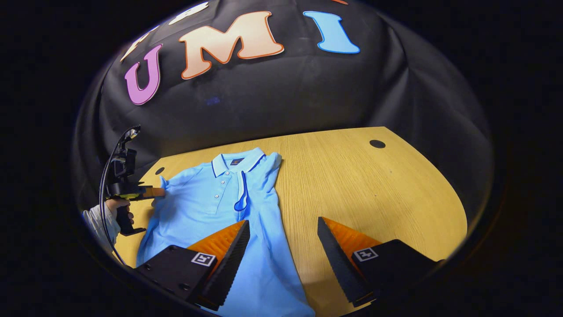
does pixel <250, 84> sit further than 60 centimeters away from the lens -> nope
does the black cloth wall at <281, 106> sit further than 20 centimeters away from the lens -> yep
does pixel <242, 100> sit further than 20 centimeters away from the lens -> yep
